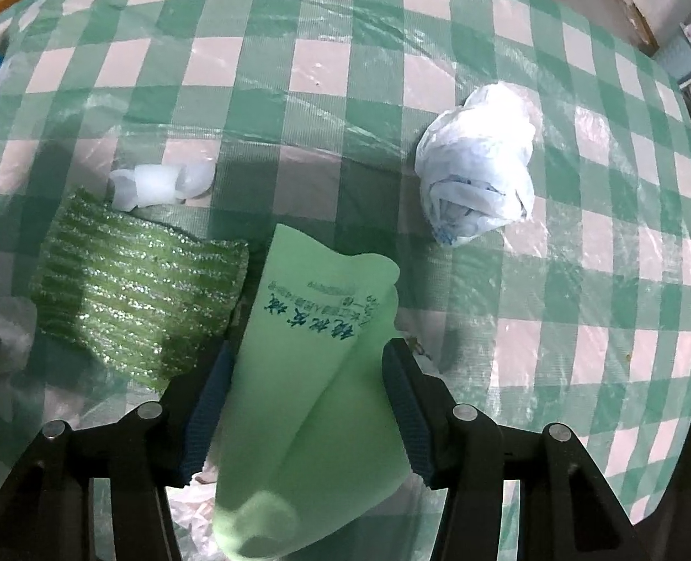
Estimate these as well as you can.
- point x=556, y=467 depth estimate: 6.0 centimeters
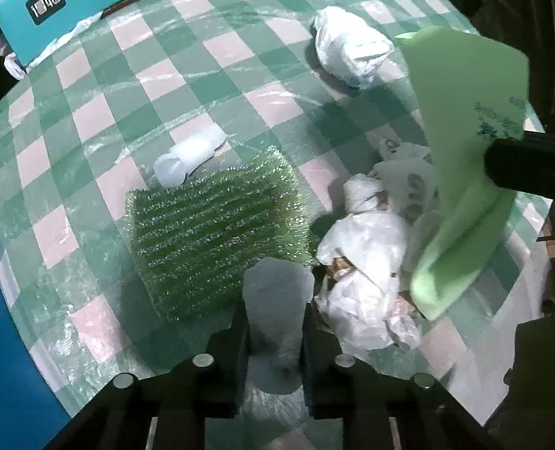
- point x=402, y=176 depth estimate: 13.4 centimeters
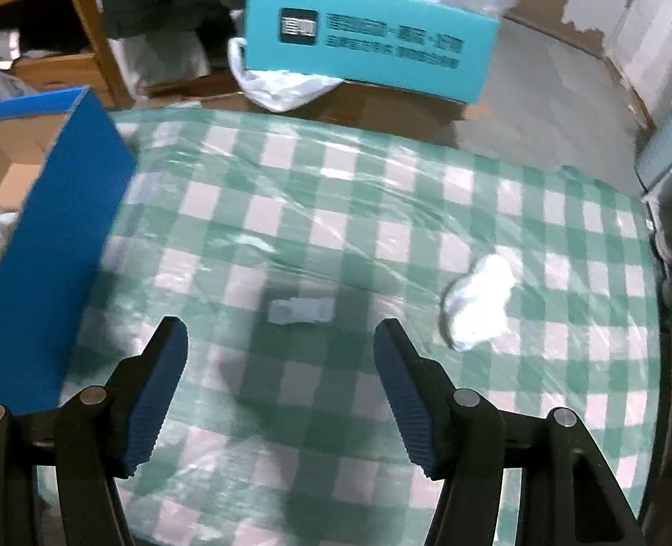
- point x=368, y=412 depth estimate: 27.6 centimeters
